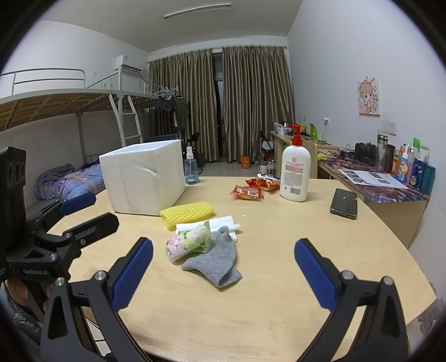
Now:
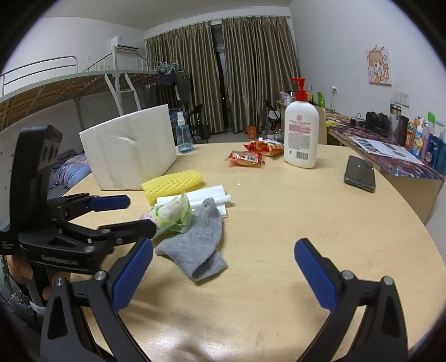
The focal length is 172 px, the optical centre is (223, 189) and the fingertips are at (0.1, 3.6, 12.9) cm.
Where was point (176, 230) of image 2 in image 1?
[199, 250]
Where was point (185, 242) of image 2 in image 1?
[208, 259]
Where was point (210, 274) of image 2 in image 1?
[231, 282]
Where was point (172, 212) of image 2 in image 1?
[199, 236]
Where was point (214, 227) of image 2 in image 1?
[229, 249]
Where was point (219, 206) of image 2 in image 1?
[230, 233]
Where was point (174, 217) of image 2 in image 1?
[199, 240]
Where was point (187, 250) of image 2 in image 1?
[211, 265]
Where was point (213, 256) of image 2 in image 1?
[231, 269]
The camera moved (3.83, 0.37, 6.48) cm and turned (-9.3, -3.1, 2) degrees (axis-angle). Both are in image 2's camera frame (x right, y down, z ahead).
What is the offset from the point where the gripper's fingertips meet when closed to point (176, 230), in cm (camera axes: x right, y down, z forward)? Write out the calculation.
Same point in image 1: (199, 250)
Lens distortion: small
Corrected for the turn = (199, 250) rotated by (9.3, 3.1, -2) degrees = (211, 220)
Disparity in x = 211 - 176 = 35 px
Pixels from centre = 211 - 223 = -12 px
Depth = (focal length * move right - pixels from centre * move ahead) / disparity = (172 * 3.83 - (-12) * 6.48) / 35 = (658.76 - (-77.76)) / 35 = 736.52 / 35 = 21.0 cm
Right of the camera: about -6.1 cm
Down from the camera: about 5.2 cm
Offset = (right, down, depth) - fingertips = (-6.1, 5.2, 21.0) - (0.1, 3.6, 12.9) = (-6.2, 1.6, 8.1) cm
Between the fingers? no
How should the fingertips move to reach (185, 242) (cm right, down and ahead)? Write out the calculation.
Same point in image 1: (208, 259)
Lens distortion: small
Corrected for the turn = (208, 259) rotated by (9.3, 3.1, -2) degrees = (220, 228)
Disparity in x = 220 - 185 = 35 px
Pixels from centre = 220 - 223 = -3 px
Depth = (focal length * move right - pixels from centre * move ahead) / disparity = (172 * 3.83 - (-3) * 6.48) / 35 = (658.76 - (-19.44)) / 35 = 678.2 / 35 = 19.4 cm
Right of the camera: about -4.5 cm
Down from the camera: about 6.2 cm
Offset = (right, down, depth) - fingertips = (-4.5, 6.2, 19.4) - (0.1, 3.6, 12.9) = (-4.6, 2.6, 6.5) cm
Between the fingers? no
